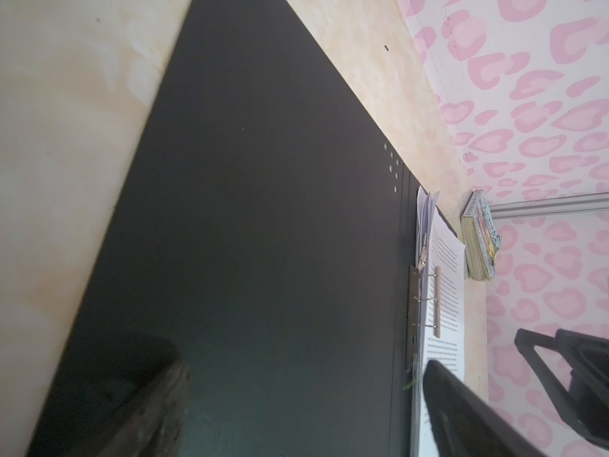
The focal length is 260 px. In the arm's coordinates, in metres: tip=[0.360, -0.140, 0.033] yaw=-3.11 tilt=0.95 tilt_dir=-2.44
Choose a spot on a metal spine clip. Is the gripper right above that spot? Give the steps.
Metal spine clip: pixel (428, 296)
Going straight down, the gripper lands at: (242, 350)
Gap right in the picture ≈ 0.252 m
Gap up in the picture ≈ -0.010 m, after correcting for the viewing angle (in raw pixels, the point is above the landing spot)
Picture right, in the arm's axes = (cos(yaw), sin(yaw)) = (cos(-3.11), sin(-3.11)) = (-1.000, -0.032)
Picture up, in the arm's axes = (-sin(yaw), cos(yaw)) = (0.032, -1.000)
Move = gap right × picture right + gap up × picture up = 0.252 × (-1.000, -0.032) + (-0.010) × (0.032, -1.000) = (-0.252, 0.002) m
Target = tip + move = (0.360, -0.140) + (-0.252, 0.002) = (0.108, -0.138) m
Distance to move = √((-0.252)² + 0.002²) = 0.252 m
Lined up (within 0.02 m)? 0.252 ≥ 0.02, so no
